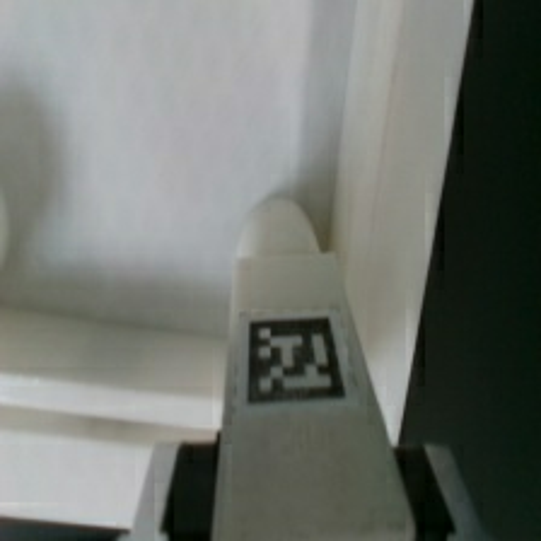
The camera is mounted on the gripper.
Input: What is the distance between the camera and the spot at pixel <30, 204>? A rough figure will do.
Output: 0.14 m
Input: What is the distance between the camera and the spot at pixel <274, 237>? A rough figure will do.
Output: 0.13 m
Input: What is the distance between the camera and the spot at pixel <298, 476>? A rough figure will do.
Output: 0.06 m
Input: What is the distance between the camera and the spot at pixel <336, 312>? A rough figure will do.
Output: 0.09 m
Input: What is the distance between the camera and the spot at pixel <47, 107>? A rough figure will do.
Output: 0.13 m
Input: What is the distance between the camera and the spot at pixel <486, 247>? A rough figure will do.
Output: 0.16 m
